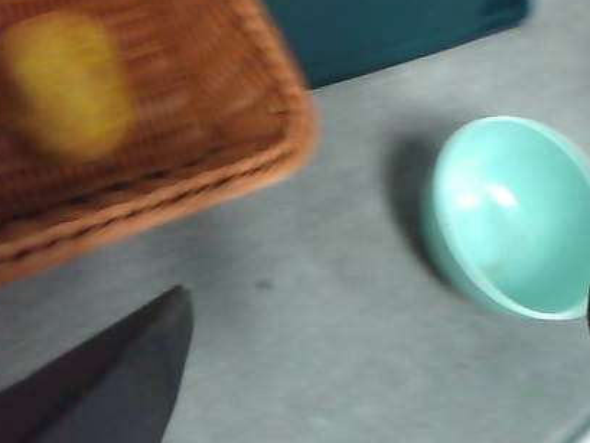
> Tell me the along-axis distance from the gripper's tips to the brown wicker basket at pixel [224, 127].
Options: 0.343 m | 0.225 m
0.225 m
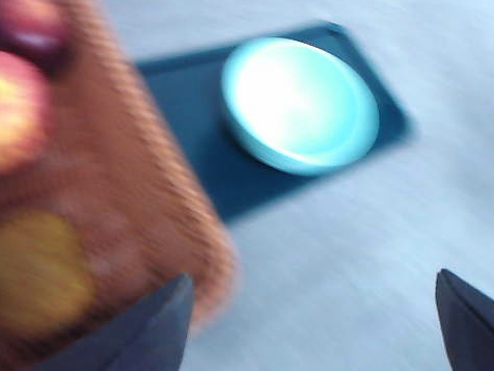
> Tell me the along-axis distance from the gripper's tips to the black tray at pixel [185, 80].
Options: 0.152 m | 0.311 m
0.311 m
